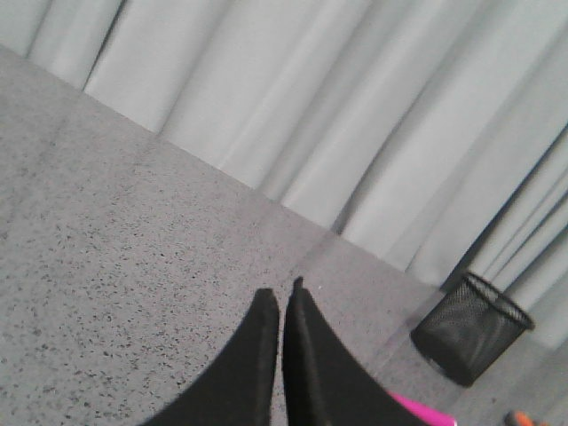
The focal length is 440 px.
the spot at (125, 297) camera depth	29 centimeters.
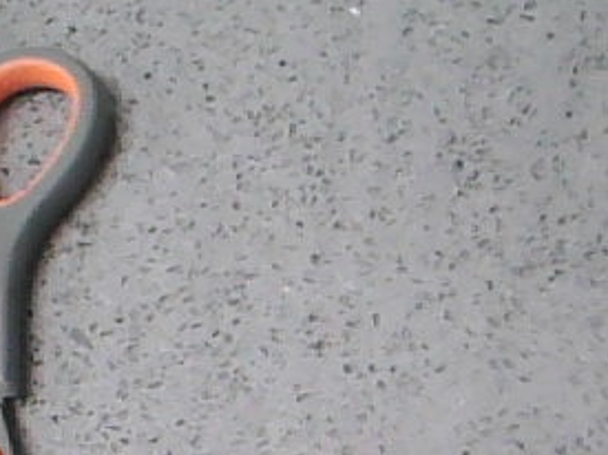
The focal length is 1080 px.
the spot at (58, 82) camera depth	28 centimeters.
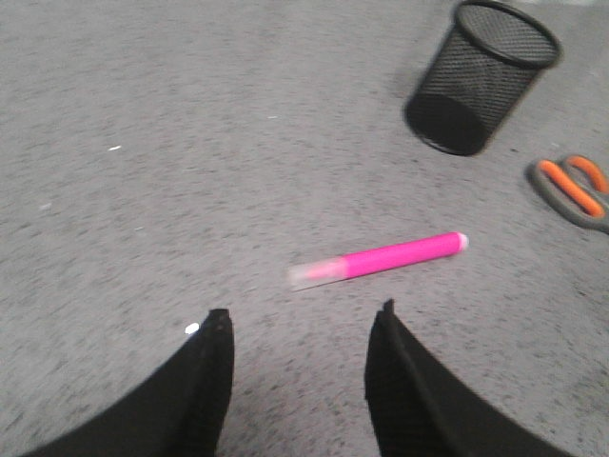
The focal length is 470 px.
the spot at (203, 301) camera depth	27 centimeters.
